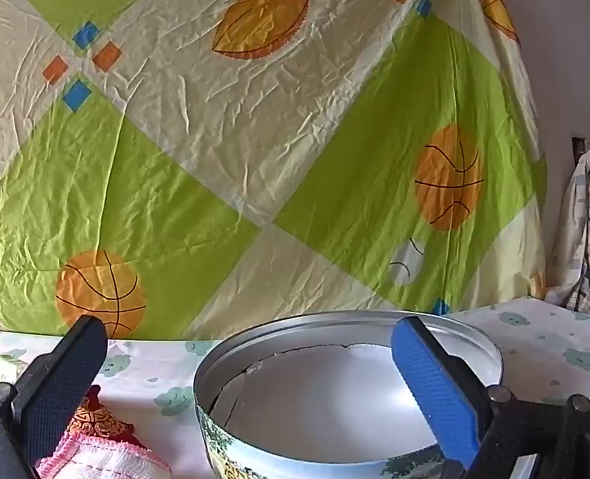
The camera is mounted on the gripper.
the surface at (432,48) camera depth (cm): 47.3
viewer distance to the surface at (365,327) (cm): 41.0
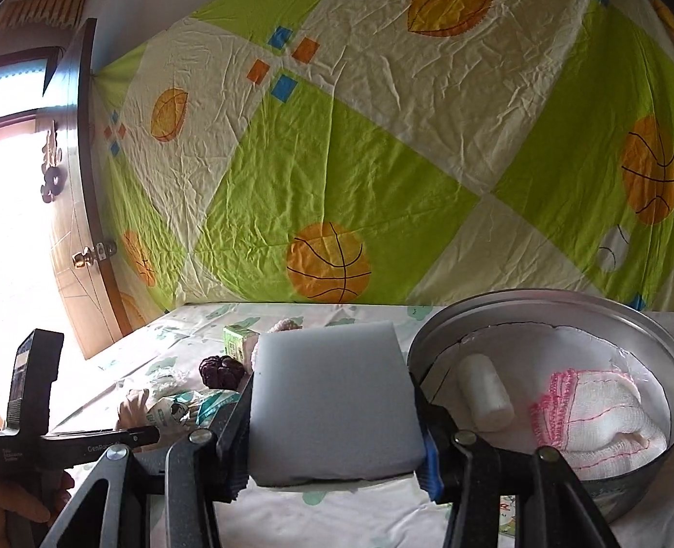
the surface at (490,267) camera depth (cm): 40.1
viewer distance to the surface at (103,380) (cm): 36.3
